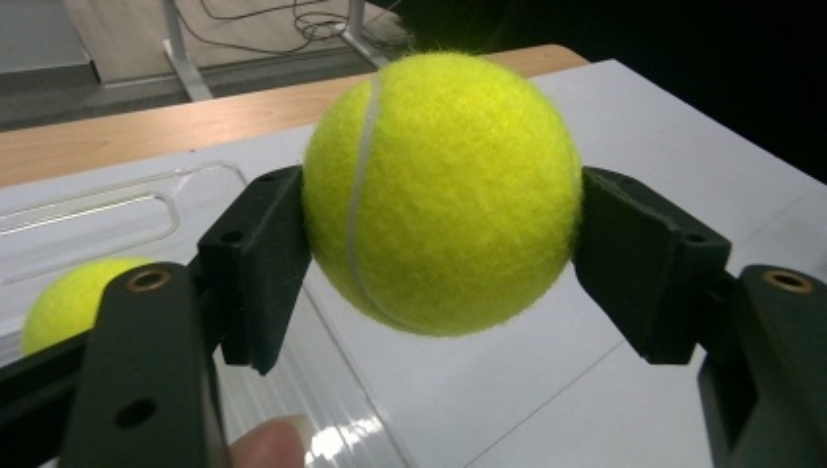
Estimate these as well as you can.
1. What distance separates the tennis ball at (443, 192) from the camera? In inches, please.
Roughly 3.3 in.
2. Find the true width of the tennis ball at (443, 192). In inches, please.
Roughly 2.5 in.
